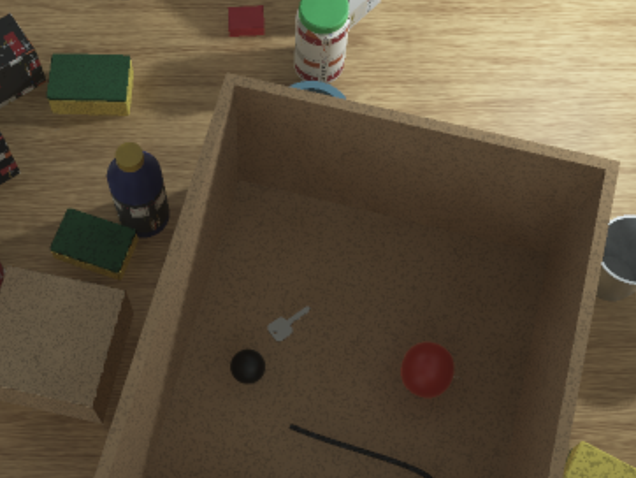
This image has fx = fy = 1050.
### 200 cm: is the block at (246, 21) farther than that from the camera?
No.

### Distance from the sponge at (90, 85) to the bottle at (137, 190), in cm?
Close to 21 cm.

### Please tell me the depth of the bottle at (137, 190) as seen from the camera. (Unit: cm)
Its depth is about 114 cm.

### Depth reading at the sponge at (90, 85), in cm?
Roughly 128 cm.

### Judging by depth only, is the spot at pixel (99, 143) nearer to the viewer than the spot at pixel (53, 405)?
No.

### Guess how far the spot at pixel (447, 211) is from the lens. (Unit: cm)
122 cm.

### How long would a straight line from the spot at pixel (174, 405) to the block at (246, 21) be, in cm?
51 cm

